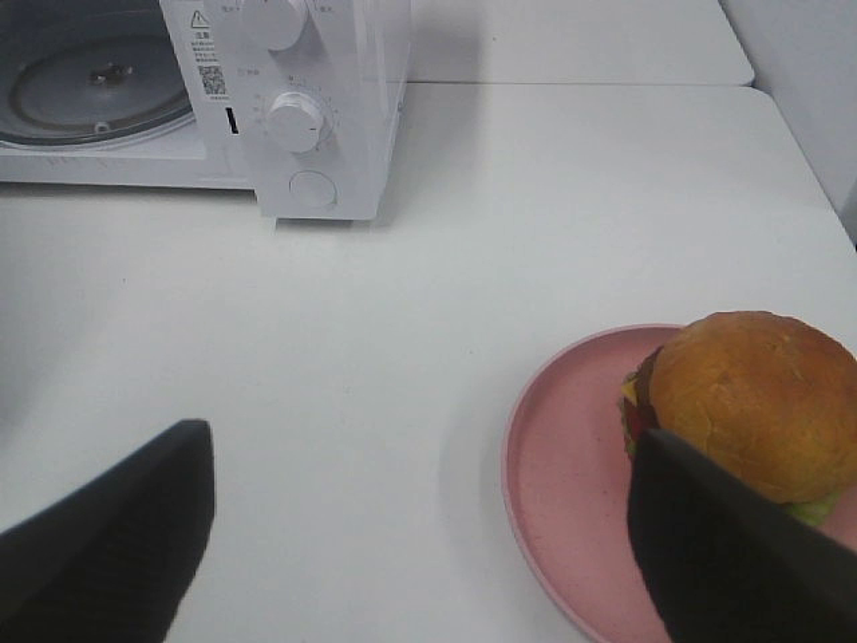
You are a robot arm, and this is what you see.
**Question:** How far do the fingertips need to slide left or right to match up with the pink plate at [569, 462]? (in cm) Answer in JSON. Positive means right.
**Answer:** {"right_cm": 8.3}

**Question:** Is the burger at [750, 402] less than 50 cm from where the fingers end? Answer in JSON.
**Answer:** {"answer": true}

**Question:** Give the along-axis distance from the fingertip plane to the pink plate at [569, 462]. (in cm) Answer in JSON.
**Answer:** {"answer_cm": 21.4}

